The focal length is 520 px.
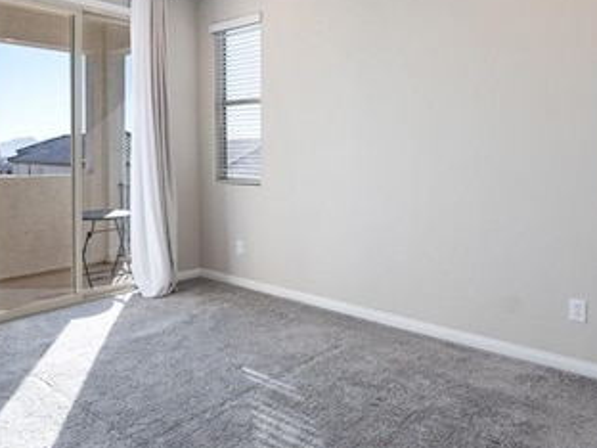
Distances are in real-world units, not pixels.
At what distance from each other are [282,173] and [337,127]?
0.65m

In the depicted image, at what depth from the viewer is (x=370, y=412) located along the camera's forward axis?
2.61 metres

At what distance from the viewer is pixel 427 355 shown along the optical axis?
334 centimetres

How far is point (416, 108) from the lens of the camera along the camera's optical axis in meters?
3.52

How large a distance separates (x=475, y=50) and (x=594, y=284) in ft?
4.71

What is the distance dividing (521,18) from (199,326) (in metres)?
2.78

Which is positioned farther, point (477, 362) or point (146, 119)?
point (146, 119)

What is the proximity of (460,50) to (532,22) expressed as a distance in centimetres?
42

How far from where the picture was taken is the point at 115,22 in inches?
160

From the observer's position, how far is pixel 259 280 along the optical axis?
15.0 feet

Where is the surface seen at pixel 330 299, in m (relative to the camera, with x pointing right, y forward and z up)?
(0.21, 4.15, -0.54)

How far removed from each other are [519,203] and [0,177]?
338 centimetres

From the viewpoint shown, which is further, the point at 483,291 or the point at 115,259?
the point at 115,259

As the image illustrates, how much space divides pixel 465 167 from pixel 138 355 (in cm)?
229

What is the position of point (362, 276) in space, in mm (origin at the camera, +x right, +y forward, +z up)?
(427, 3939, -347)

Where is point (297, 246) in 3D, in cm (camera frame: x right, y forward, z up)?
(-4, 428, -15)

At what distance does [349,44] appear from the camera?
3.76 meters

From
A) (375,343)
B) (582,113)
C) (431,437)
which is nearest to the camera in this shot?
(431,437)

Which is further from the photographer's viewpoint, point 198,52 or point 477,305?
point 198,52

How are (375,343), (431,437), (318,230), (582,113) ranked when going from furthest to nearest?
(318,230), (375,343), (582,113), (431,437)

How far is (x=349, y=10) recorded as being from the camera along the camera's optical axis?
372 centimetres

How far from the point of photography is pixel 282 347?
336 cm

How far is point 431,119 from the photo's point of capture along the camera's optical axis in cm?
347
